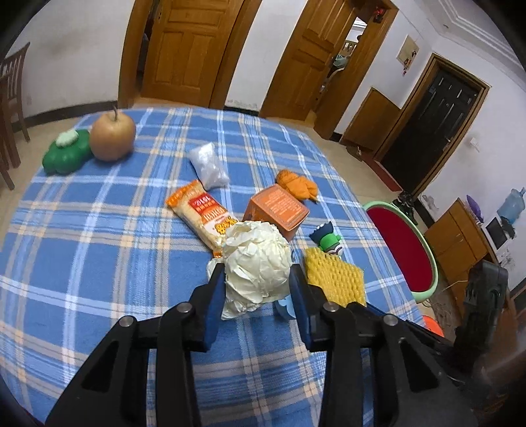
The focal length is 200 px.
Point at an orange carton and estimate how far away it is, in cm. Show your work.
Location: (273, 205)
Opposite edges: (250, 198), (302, 221)
Span in the image = √((302 − 250)² + (221 − 198)²) = 57 px
Physical span ≈ 5.3 cm
Depth = focal length × physical span ÷ span in the image = 200 × 5.3 ÷ 57 = 18.6 cm
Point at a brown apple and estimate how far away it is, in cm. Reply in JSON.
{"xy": [112, 135], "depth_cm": 18.2}
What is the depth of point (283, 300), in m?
0.156
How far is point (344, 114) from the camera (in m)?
2.025
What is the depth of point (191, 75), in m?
1.493
